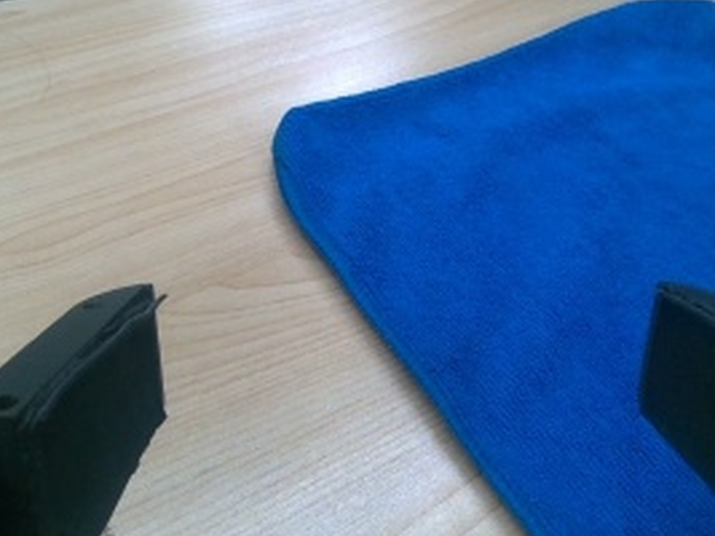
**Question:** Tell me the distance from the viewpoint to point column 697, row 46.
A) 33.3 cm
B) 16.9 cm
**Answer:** A

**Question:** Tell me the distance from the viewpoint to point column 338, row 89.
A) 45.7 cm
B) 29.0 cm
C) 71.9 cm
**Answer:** B

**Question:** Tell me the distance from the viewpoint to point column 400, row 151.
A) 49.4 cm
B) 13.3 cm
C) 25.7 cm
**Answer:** C

